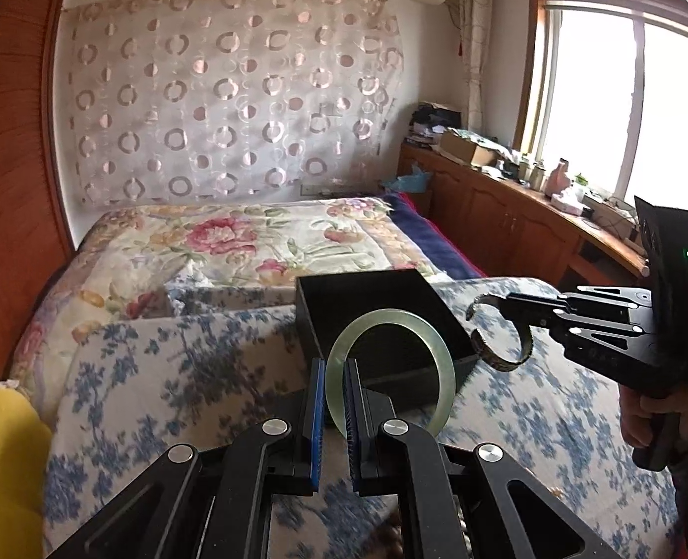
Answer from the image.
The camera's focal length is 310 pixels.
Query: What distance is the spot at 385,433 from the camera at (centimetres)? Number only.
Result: 7.4
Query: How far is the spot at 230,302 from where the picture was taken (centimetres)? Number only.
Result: 61.5
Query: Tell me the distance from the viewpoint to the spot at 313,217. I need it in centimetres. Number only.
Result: 127.0
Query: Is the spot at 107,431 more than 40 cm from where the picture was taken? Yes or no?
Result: no
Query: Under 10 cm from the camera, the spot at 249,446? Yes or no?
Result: yes
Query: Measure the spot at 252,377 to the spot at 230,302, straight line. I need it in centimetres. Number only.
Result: 40.1
